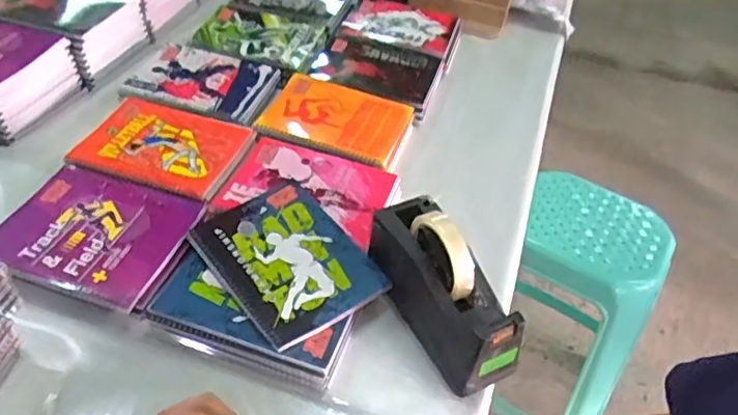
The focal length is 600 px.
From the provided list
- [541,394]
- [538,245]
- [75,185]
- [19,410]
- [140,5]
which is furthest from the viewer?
[541,394]

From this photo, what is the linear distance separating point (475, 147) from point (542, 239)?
0.207 m

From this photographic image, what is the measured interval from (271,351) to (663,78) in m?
2.345

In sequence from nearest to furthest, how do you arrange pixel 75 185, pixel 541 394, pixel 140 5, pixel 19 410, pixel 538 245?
pixel 19 410, pixel 75 185, pixel 140 5, pixel 538 245, pixel 541 394

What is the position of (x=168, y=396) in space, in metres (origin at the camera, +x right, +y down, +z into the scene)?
(-0.187, 0.176, 0.561)

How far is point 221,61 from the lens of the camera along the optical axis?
0.893m

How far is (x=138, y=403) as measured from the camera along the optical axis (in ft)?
1.830

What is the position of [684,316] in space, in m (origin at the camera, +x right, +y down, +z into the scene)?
(0.839, 0.291, 1.602)

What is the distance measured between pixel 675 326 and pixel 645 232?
0.654 meters

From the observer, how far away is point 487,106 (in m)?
1.007

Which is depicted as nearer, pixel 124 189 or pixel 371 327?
pixel 371 327

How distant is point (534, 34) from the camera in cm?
108.9

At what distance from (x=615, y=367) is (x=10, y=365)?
961 mm

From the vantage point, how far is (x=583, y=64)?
2315 mm

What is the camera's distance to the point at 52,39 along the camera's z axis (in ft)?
2.644

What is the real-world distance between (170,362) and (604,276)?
0.747 meters

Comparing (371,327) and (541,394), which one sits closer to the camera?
(371,327)

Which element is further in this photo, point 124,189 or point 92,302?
point 124,189

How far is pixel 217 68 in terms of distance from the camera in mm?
882

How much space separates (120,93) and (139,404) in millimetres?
465

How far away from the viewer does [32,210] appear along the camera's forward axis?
0.668 meters

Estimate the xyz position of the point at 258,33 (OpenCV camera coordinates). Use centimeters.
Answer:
(-17.6, -27.8, 96.3)

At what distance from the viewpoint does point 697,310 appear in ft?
5.317
